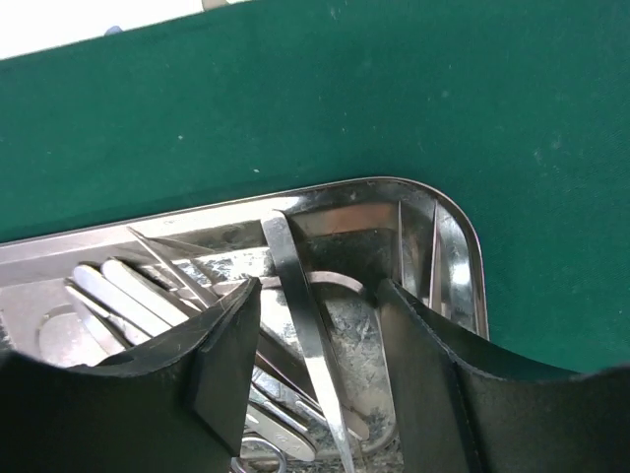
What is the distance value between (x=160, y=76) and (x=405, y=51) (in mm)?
89

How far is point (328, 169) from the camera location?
0.144 metres

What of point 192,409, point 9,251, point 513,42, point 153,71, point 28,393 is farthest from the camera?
point 9,251

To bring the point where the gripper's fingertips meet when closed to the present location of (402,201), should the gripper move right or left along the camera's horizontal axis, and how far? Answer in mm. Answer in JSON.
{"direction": "right", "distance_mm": 30}

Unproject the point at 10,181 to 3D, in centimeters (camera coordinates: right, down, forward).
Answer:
(-13.6, -2.6, 16.7)

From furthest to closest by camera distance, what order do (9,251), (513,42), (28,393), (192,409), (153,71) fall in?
(9,251) → (153,71) → (513,42) → (192,409) → (28,393)

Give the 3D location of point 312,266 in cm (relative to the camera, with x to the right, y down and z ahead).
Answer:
(-0.4, 1.0, 15.6)

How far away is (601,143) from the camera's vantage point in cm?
12.7

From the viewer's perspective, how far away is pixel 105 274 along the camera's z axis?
171mm

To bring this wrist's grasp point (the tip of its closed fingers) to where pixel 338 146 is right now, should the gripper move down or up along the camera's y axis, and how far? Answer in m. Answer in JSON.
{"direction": "up", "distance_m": 0.053}

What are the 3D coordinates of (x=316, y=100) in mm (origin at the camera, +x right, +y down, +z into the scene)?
(-2, -51, 137)

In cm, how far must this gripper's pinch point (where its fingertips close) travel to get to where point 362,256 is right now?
2.1

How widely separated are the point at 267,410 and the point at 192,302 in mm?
62

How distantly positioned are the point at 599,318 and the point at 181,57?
18.3 centimetres

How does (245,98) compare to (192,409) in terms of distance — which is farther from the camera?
(245,98)

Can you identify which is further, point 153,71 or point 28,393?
point 153,71

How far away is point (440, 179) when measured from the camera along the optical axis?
13.8 cm

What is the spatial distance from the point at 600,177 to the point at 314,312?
4.52 inches

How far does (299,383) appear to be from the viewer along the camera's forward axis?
0.173 metres

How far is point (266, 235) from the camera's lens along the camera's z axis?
15.4 centimetres

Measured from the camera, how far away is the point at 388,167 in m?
0.140

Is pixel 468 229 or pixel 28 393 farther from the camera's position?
pixel 468 229

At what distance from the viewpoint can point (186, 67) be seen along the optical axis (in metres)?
0.141

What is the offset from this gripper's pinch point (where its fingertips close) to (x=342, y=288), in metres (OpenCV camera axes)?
(0.009, 0.001, 0.007)

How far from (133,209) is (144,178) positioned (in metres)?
0.014

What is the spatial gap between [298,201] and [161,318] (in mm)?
85

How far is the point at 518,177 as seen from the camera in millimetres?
134
